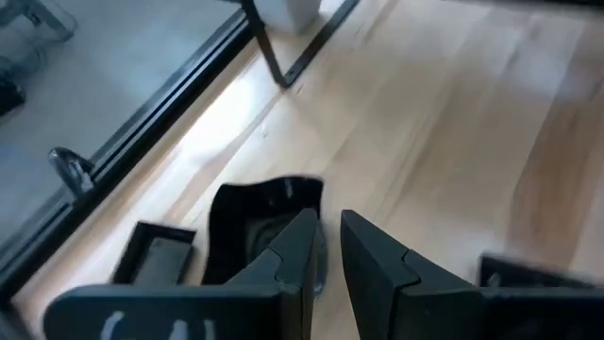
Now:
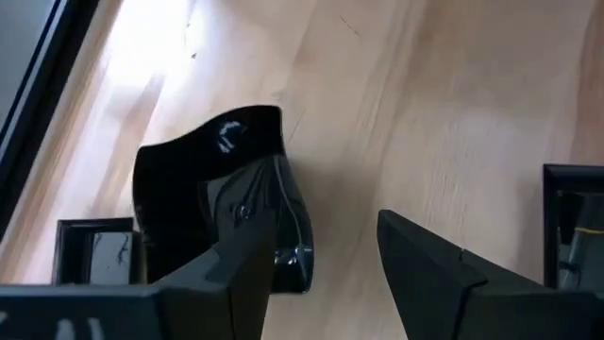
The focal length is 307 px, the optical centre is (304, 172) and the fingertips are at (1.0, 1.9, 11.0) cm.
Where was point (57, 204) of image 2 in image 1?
[133, 210]
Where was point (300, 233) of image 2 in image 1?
[319, 274]
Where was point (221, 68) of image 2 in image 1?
[282, 148]
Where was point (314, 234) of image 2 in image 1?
[327, 276]
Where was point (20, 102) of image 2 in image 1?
[133, 139]
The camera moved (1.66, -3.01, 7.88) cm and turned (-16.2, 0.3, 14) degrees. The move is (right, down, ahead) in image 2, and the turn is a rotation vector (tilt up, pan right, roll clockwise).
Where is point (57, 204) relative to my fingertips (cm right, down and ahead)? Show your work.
Same point in image 1: (133, 210)
Lens distortion: small
With the camera's turn undone = (133, 210) rotated by (16.2, -0.3, -14) degrees = (137, 164)
Disparity in x = 137 - 57 = 80 px
Pixels from centre = 137 - 304 = -167 px
Depth = (focal length × move right - pixels from centre × move ahead) / disparity = (307 × 1.66 - (-167) × 7.88) / 80 = (509.62 - (-1315.96)) / 80 = 1825.58 / 80 = 22.8 cm
Right of the camera ≈ -18.6 cm
Down from the camera ≈ 2.4 cm
Offset = (right, down, depth) - fingertips = (-18.6, 2.4, 22.8) - (1.0, 1.9, 11.0) = (-19.6, 0.5, 11.8) cm
Between the fingers? no
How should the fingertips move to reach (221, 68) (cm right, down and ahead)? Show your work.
Same point in image 1: (282, 148)
Lens distortion: small
With the camera's turn undone = (282, 148) rotated by (16.2, -0.3, -14) degrees = (262, 64)
Disparity in x = 262 - 221 = 41 px
Pixels from centre = 262 - 304 = -42 px
Depth = (focal length × move right - pixels from centre × move ahead) / disparity = (307 × 1.66 - (-42) × 7.88) / 41 = (509.62 - (-330.96)) / 41 = 840.58 / 41 = 20.5 cm
Right of the camera = (x - centre x) × depth / focal length = (221 - 304) × 20.5 / 307 = -5.5 cm
Down from the camera = (y - centre y) × depth / focal length = (68 - 172) × 20.5 / 307 = -6.9 cm
Offset = (right, down, depth) - fingertips = (-5.5, -6.9, 20.5) - (1.0, 1.9, 11.0) = (-6.5, -8.8, 9.5) cm
Between the fingers? no
